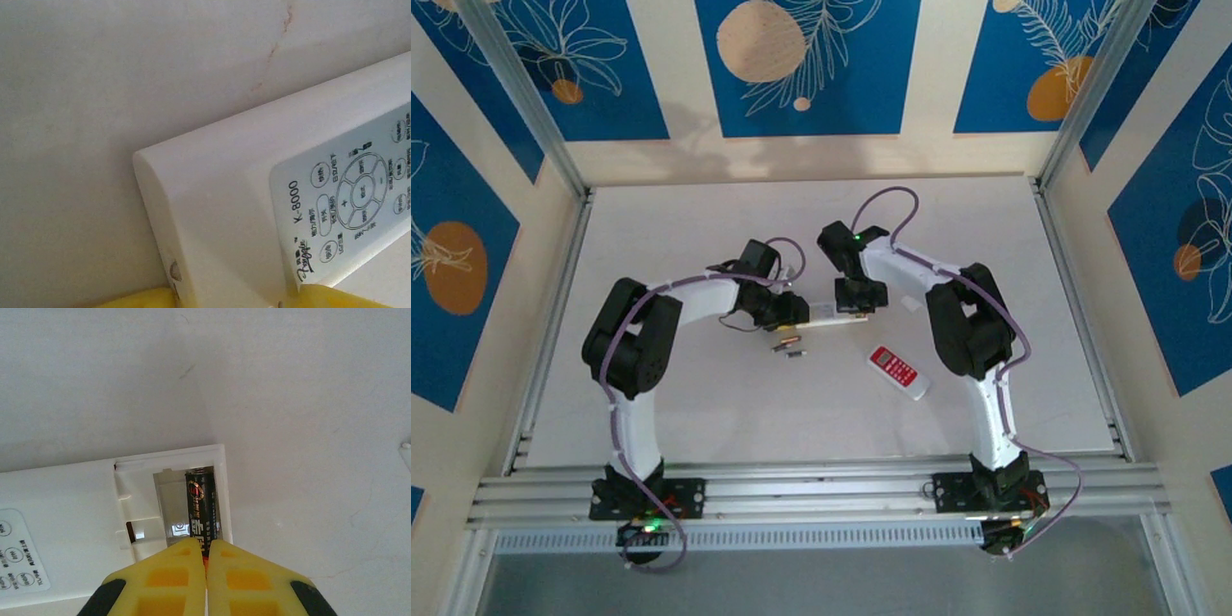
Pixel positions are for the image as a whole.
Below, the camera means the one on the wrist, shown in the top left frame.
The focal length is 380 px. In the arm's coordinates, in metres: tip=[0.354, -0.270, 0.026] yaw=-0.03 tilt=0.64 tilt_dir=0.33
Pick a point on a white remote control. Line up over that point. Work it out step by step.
White remote control: pixel (236, 220)
Spot straight below the gripper: (233, 302)
Error right in the picture ≈ -0.006 m
Error up in the picture ≈ 0.026 m
Picture right, in the arm's axes = (cos(yaw), sin(yaw)) = (cos(-0.03), sin(-0.03)) = (1.000, -0.030)
Picture up, in the arm's axes = (-sin(yaw), cos(yaw)) = (0.030, 1.000)
Move = error right × picture right + error up × picture up = -0.006 × (1.000, -0.030) + 0.026 × (0.030, 1.000) = (-0.005, 0.026) m
Target = tip + move = (0.354, -0.270) + (-0.005, 0.026) = (0.349, -0.244) m
Length of the move = √((-0.005)² + 0.026²) = 0.026 m
Lined up before moving (within 0.02 m)? 0.026 ≥ 0.02, so no
